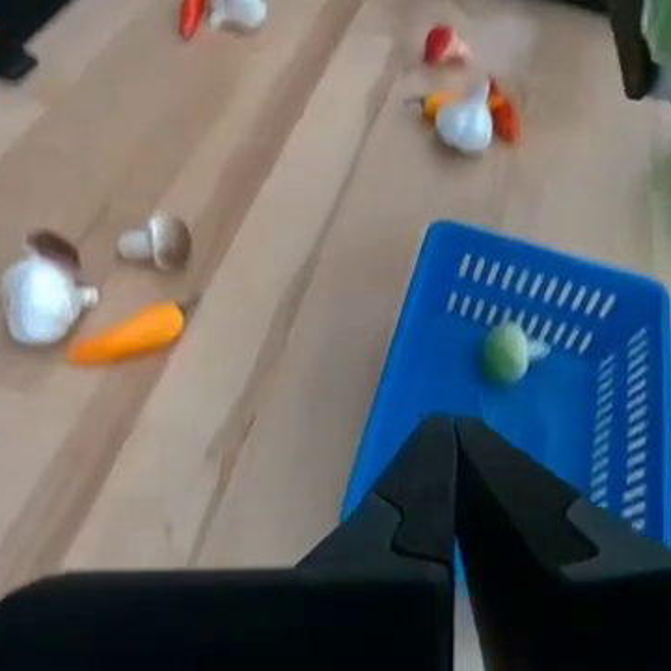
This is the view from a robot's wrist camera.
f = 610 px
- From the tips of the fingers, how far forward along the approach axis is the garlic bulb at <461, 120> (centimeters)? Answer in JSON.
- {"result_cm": 30.3}
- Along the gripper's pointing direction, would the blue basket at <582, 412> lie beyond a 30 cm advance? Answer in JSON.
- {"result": false}
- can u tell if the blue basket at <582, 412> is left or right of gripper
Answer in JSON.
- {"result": "right"}
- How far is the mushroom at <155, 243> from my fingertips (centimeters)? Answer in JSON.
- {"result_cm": 23.0}
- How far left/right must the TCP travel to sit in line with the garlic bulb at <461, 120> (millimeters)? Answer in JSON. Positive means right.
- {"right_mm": 29}
